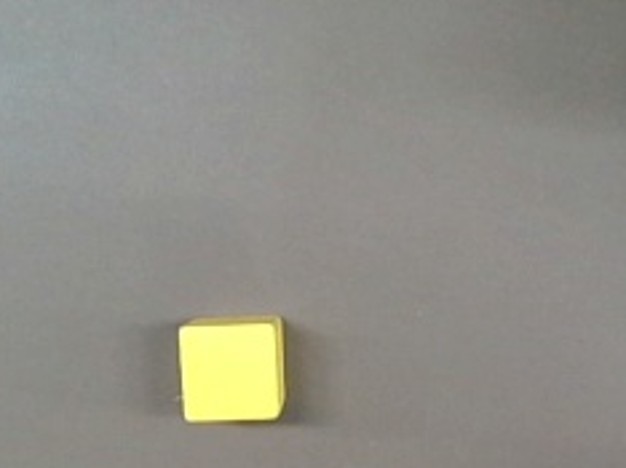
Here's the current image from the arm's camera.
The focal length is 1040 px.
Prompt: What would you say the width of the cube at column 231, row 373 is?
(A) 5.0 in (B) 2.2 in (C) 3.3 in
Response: B

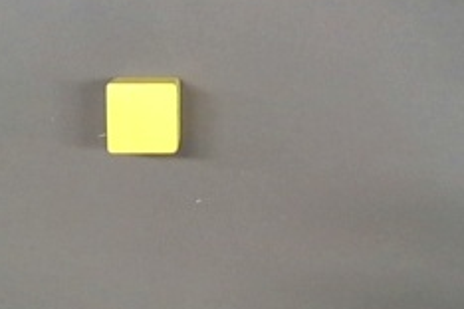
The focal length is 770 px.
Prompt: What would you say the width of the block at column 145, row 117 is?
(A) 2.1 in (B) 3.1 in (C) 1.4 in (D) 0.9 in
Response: A

